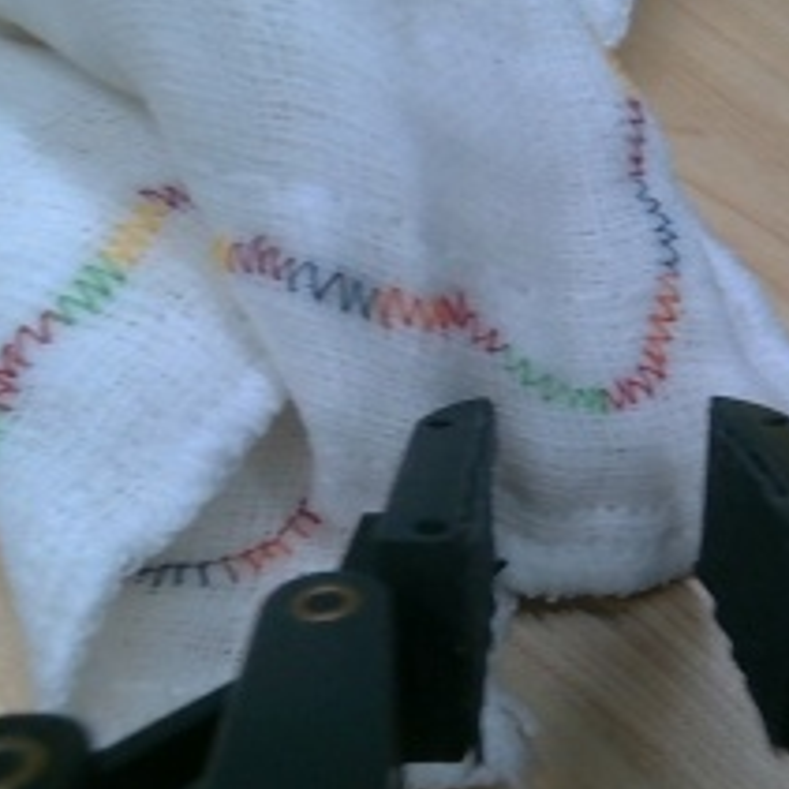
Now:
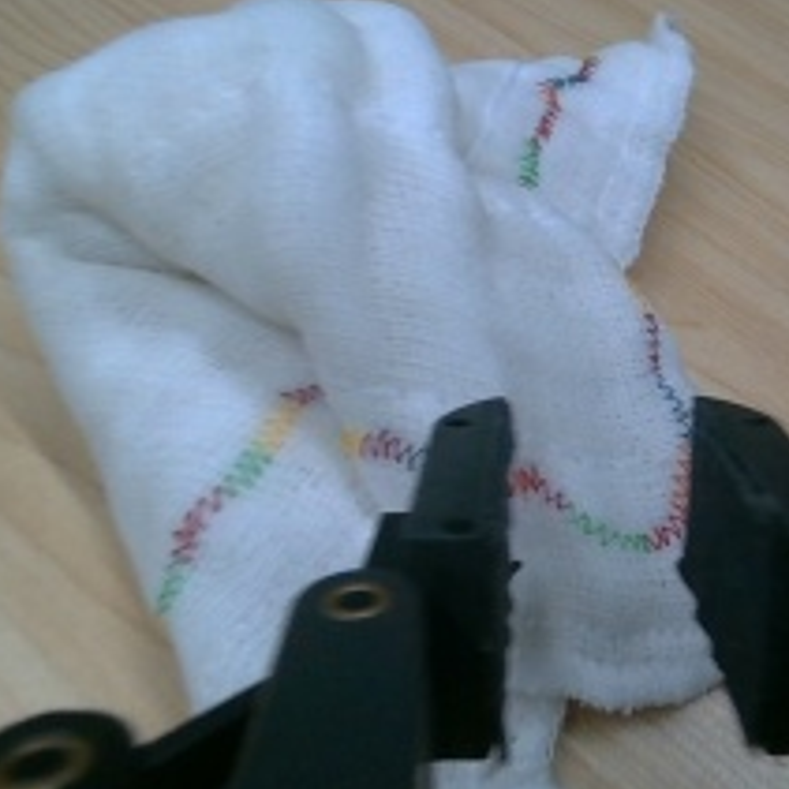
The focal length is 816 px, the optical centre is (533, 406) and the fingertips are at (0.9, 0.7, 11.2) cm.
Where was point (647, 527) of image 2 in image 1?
[608, 380]
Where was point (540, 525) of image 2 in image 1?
[462, 371]
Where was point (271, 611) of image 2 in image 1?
[120, 477]
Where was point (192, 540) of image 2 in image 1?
[12, 382]
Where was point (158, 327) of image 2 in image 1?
out of view
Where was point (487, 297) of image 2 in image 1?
[404, 54]
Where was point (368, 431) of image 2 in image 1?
[238, 238]
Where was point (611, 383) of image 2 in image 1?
[575, 189]
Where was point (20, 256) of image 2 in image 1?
out of view
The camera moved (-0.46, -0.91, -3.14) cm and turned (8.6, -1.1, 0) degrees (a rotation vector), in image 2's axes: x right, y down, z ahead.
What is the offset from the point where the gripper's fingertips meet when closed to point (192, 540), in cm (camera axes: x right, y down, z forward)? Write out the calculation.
In image 1: (12, 382)
Lens distortion: small
With the camera's turn undone = (12, 382) rotated by (-8.6, 1.1, 0) degrees = (30, 505)
Parallax in x = 30 - 192 = -162 px
Pixels from centre = 30 - 533 = -503 px
Depth = (focal length * move right - pixels from centre * move ahead) / parallax = (816 * (-0.46) - (-503) * (-3.14)) / (-162) = (-375.36 - 1579.42) / (-162) = -1954.78 / (-162) = 12.1 cm
Right of the camera = (x - centre x) * depth / focal length = (192 - 533) * 12.1 / 816 = -5.1 cm
Down from the camera = (y - centre y) * depth / focal length = (540 - 406) * 12.1 / 816 = 2.0 cm
From the fingertips = (right, down, depth) - fingertips = (-5.1, 2.0, 12.1) - (0.9, 0.7, 11.2) = (-6.0, 1.3, 0.9) cm
Is that point where the fingertips would close? no
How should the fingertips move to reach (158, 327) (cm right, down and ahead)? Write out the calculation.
In image 1: out of view, so can't triangulate
Depth: about 14.5 cm
Right of the camera = (x - centre x) * depth / focal length = (158 - 533) * 14.5 / 816 = -6.7 cm
Down from the camera = (y - centre y) * depth / focal length = (327 - 406) * 14.5 / 816 = -1.4 cm
From the fingertips = (right, down, depth) - fingertips = (-6.7, -1.4, 14.5) - (0.9, 0.7, 11.2) = (-7.6, -2.1, 3.3) cm
Is that point where the fingertips would close? no
